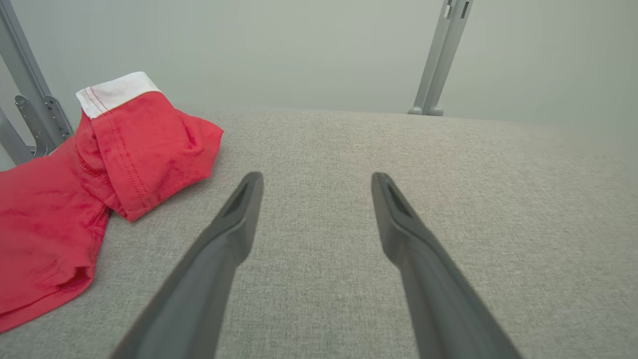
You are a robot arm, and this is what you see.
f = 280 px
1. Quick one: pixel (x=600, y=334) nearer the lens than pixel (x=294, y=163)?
yes
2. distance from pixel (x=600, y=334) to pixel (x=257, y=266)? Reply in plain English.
They're about 229 mm apart.
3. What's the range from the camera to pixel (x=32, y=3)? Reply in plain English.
Pixel (x=32, y=3) sits about 521 mm away.
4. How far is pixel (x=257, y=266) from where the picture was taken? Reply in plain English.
It's about 193 mm away.
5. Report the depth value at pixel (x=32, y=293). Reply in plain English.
Pixel (x=32, y=293) sits about 162 mm away.
